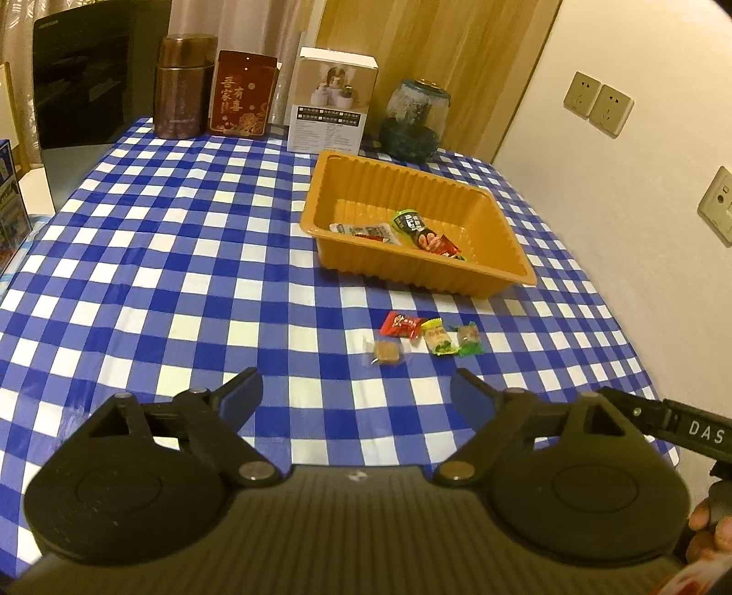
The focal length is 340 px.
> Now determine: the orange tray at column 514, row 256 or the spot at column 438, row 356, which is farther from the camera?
orange tray at column 514, row 256
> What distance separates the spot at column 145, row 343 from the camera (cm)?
25.4
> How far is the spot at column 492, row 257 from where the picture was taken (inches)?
17.2
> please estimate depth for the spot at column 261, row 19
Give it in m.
1.043
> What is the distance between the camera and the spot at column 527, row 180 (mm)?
695
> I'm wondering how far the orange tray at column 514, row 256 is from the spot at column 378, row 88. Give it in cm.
47.4
